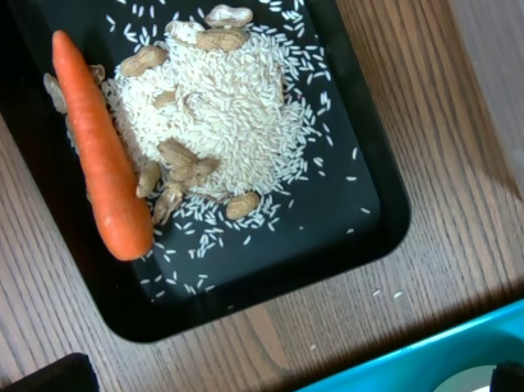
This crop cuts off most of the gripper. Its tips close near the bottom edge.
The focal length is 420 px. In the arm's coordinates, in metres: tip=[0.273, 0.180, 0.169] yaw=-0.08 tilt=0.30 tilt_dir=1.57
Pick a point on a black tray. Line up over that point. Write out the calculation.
Black tray: at (299, 254)
Spot straight below the gripper: (299, 242)
Offset right in the picture ~ 0.001 m
Offset up in the picture ~ -0.008 m
Picture right, in the arm's axes = (cos(yaw), sin(yaw)) = (cos(-0.08), sin(-0.08)) = (0.997, -0.080)
Picture up, in the arm's axes = (-sin(yaw), cos(yaw)) = (0.080, 0.997)
Move = offset right * picture right + offset up * picture up = 0.001 * (0.997, -0.080) + (-0.008) * (0.080, 0.997) = (0.000, -0.008) m
Goal = tip + move = (0.273, 0.180) + (0.000, -0.008) = (0.273, 0.172) m
Length of the move = sqrt(0.000**2 + (-0.008)**2) = 0.008 m
Lined up already (within 0.02 m)? 0.008 < 0.02, so yes
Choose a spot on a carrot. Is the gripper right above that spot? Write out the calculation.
Carrot: at (120, 210)
Spot straight below the gripper: (299, 242)
Offset right in the picture ~ -0.103 m
Offset up in the picture ~ 0.023 m
Picture right, in the arm's axes = (cos(yaw), sin(yaw)) = (cos(-0.08), sin(-0.08)) = (0.997, -0.080)
Picture up, in the arm's axes = (-sin(yaw), cos(yaw)) = (0.080, 0.997)
Move = offset right * picture right + offset up * picture up = -0.103 * (0.997, -0.080) + 0.023 * (0.080, 0.997) = (-0.101, 0.031) m
Goal = tip + move = (0.273, 0.180) + (-0.101, 0.031) = (0.172, 0.211) m
Length of the move = sqrt((-0.101)**2 + 0.031**2) = 0.106 m
Lined up (within 0.02 m)? 0.106 >= 0.02, so no
